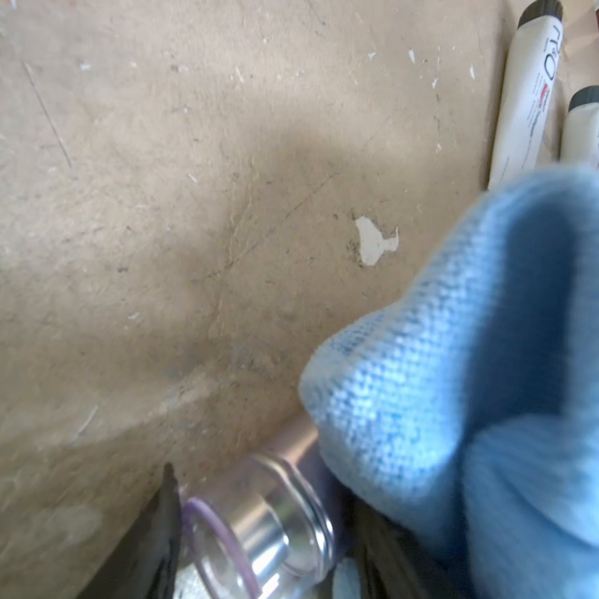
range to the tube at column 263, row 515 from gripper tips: 0.4 inches.
